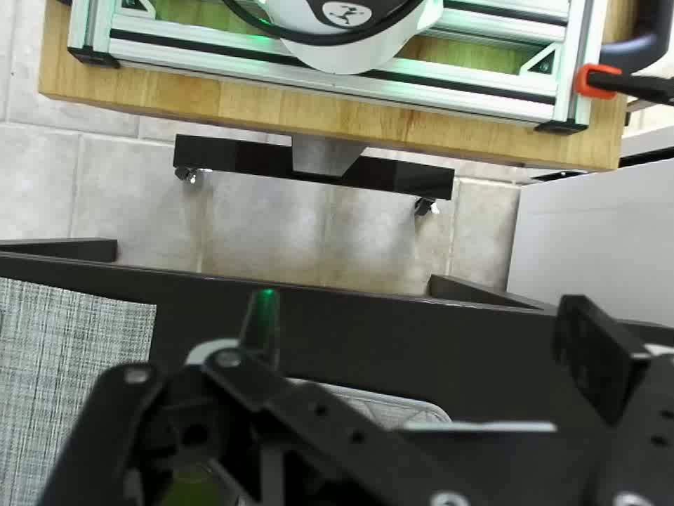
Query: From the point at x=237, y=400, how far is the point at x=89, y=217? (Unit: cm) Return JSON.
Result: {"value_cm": 132.5}
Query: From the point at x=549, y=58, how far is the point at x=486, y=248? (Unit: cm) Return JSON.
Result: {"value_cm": 87.8}
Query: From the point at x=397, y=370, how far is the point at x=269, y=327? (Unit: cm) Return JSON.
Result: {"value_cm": 41.7}
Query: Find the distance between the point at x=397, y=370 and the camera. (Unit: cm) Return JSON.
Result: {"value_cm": 53.1}
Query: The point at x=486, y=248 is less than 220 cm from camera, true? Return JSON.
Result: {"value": true}
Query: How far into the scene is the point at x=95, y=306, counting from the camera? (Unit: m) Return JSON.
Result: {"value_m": 0.507}
